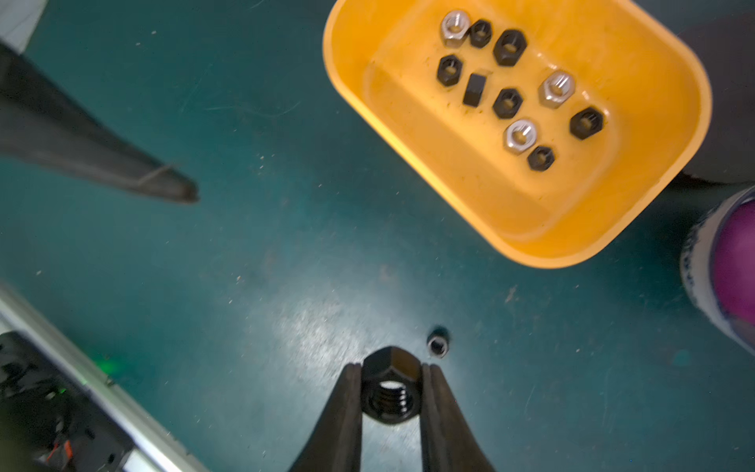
Which way along the image's horizontal axis does the silver nut at pixel x=557, y=87 need to go to meet the black nut at pixel x=391, y=369? Reply with left or right. Left
With respect to the camera, is the silver nut at pixel x=557, y=87 moved farther or closer when it's brought to the black nut at pixel x=391, y=369? Closer
Hey, quick question: would the black nut at pixel x=391, y=369 be too wide for the gripper if the fingers open to 0.8 centimetres? Write 1 for yes and 0 for no. 1
In the wrist camera image, which vertical direction is the silver nut at pixel x=557, y=87 from the black nut at pixel x=391, y=369? Reply with down or up. Up
